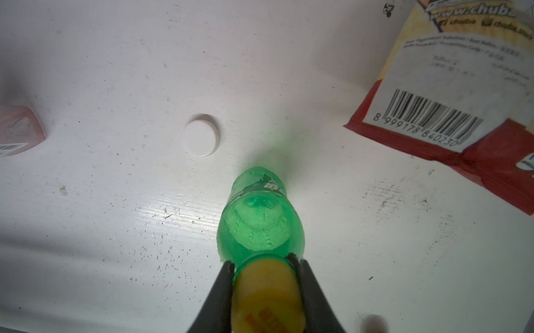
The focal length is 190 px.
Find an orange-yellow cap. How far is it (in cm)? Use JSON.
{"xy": [267, 310], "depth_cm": 6.8}
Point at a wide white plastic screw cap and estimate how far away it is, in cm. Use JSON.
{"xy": [201, 132], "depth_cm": 20.8}
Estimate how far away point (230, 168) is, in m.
0.225
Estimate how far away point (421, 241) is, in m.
0.237
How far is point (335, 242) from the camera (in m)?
0.239
